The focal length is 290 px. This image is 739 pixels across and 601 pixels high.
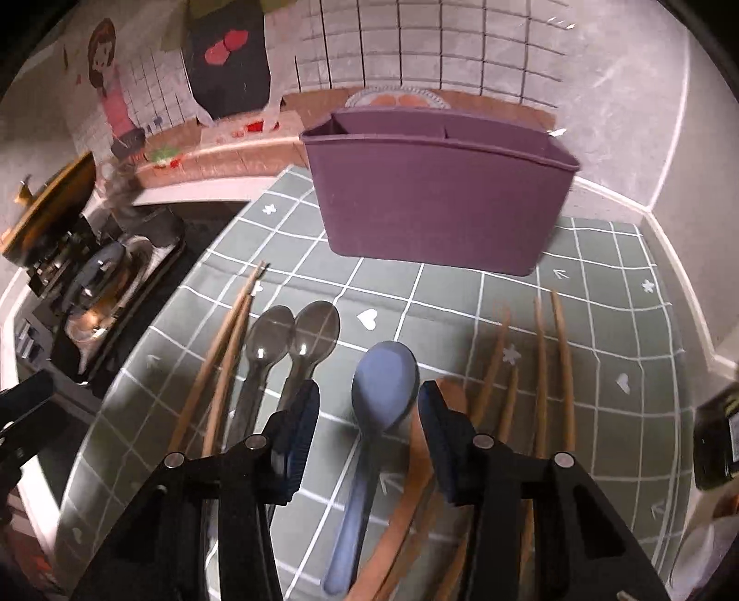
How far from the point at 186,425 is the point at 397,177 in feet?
0.701

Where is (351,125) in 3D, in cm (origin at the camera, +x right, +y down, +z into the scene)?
(-1.4, -15.9, 20.1)

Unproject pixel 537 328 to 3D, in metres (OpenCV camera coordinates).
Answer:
(0.121, 0.011, 0.178)

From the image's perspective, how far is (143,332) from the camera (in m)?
0.199

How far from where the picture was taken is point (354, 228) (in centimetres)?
21.1

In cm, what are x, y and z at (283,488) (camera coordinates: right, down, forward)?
(-2.1, 4.4, 6.0)

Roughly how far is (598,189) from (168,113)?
2.097 ft

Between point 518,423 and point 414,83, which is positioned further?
point 414,83

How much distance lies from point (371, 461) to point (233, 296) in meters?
0.167

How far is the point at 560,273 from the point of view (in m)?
0.209

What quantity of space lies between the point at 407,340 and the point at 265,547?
152 mm

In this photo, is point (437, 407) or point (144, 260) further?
point (144, 260)

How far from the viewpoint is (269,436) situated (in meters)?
0.076

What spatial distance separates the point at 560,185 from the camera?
0.137 metres

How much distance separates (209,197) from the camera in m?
0.347

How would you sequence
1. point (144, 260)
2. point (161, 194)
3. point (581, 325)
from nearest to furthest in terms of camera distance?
1. point (581, 325)
2. point (144, 260)
3. point (161, 194)

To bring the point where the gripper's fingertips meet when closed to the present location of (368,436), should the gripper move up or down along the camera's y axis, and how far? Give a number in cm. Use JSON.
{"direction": "down", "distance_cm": 3.1}

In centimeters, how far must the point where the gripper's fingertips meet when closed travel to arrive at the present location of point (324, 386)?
4.9

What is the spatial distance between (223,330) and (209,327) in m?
0.021

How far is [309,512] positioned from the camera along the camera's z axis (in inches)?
4.81

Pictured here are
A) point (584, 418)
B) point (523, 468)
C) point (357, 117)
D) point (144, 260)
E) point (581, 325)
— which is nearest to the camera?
point (523, 468)

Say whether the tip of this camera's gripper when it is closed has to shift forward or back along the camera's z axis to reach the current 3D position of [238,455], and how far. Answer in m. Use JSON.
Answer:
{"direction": "back", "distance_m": 0.064}

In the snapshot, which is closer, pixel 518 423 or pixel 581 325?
pixel 518 423

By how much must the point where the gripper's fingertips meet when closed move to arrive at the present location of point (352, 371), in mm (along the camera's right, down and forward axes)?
(-11, -1, 44)

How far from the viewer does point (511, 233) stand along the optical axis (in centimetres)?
18.0

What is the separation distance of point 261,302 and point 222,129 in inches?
12.52

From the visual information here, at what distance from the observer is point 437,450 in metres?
0.078
